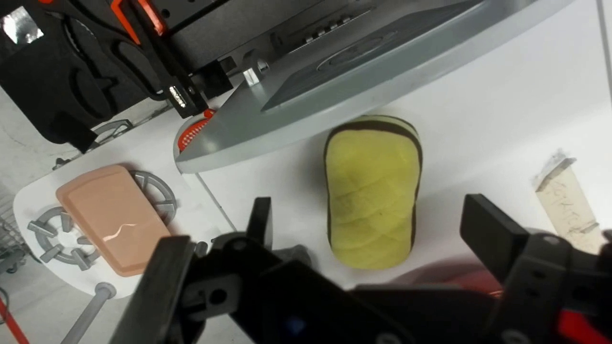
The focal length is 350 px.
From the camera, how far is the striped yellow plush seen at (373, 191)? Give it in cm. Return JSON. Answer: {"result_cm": 17.1}
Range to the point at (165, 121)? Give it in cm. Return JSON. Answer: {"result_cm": 59.5}
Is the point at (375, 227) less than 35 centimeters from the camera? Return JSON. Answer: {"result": true}
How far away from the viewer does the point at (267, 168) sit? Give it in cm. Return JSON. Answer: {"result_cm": 22.1}
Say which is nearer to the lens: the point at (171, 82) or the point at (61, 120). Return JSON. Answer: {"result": "point at (171, 82)"}
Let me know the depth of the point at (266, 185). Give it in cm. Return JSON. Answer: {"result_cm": 22.6}
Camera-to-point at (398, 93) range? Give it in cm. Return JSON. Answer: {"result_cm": 14.8}
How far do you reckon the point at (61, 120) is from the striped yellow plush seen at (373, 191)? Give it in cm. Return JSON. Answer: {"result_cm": 31.9}
